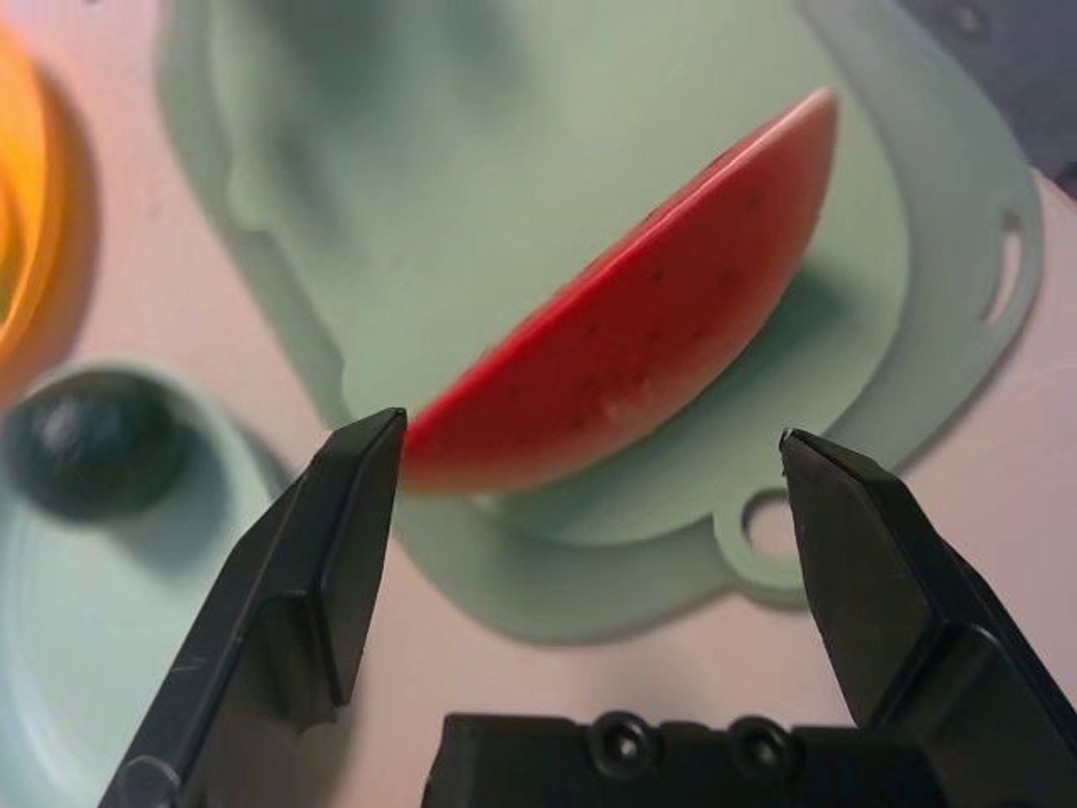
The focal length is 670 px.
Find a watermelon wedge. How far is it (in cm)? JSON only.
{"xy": [657, 318], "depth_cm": 15.9}
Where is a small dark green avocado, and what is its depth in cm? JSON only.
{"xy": [95, 446], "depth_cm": 24.8}
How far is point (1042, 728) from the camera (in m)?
0.067
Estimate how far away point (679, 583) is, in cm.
19.8
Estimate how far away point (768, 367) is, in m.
0.190
